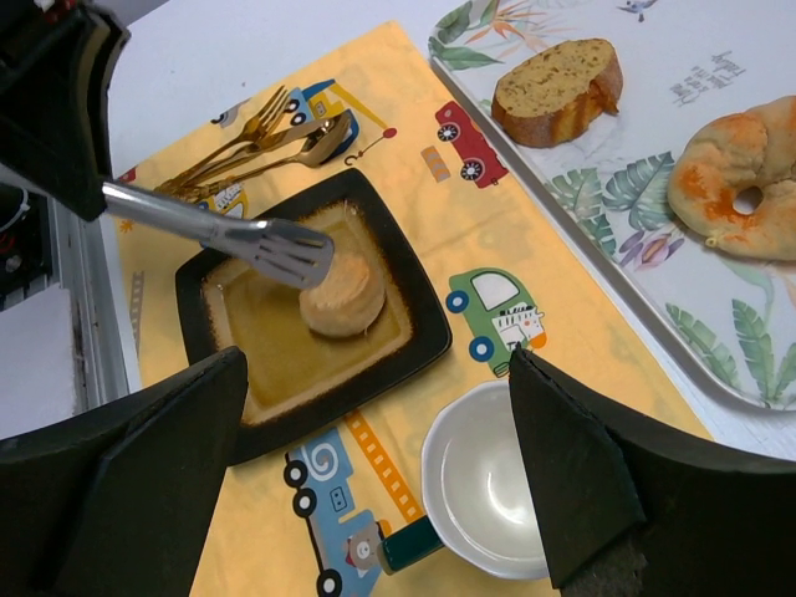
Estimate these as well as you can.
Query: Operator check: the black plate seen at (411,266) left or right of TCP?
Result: Right
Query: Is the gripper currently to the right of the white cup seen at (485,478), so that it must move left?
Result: No
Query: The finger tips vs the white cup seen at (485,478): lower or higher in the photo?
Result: Higher
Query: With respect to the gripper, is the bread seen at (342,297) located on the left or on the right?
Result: Left
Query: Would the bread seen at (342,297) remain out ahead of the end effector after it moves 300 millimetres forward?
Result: No
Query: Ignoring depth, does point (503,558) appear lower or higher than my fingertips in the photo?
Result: Lower
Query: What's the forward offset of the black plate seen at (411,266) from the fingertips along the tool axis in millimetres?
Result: 175 millimetres
